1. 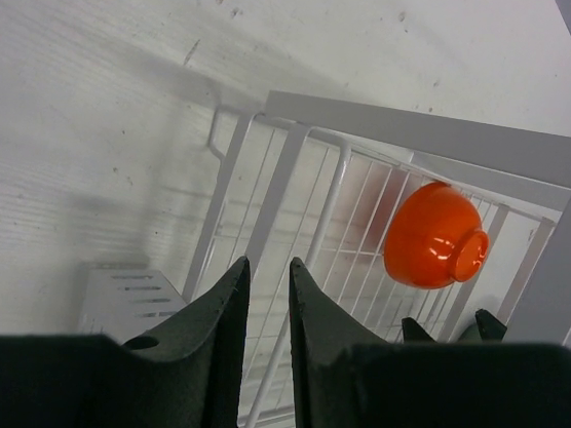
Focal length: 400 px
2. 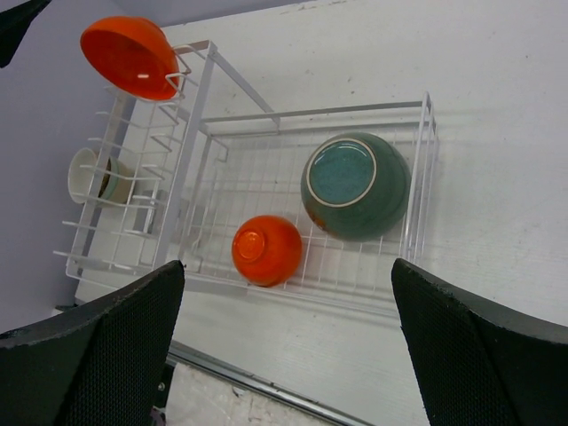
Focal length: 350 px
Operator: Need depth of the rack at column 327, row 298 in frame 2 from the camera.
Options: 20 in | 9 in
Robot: 20 in
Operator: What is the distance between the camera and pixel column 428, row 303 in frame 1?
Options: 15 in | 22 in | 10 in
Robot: 22 in
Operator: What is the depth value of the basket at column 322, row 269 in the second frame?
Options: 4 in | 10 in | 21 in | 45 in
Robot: 21 in
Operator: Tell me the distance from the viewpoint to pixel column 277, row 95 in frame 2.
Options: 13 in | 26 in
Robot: 26 in
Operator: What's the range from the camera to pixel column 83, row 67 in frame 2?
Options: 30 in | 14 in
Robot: 30 in
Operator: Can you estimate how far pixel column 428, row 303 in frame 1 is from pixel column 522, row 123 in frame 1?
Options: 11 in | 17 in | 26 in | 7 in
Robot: 11 in
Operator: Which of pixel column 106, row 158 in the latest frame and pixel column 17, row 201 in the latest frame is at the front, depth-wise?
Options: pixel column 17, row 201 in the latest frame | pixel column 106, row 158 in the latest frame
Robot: pixel column 106, row 158 in the latest frame
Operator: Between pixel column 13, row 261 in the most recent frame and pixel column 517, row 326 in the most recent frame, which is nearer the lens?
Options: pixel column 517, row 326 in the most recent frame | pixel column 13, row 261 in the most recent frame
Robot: pixel column 517, row 326 in the most recent frame
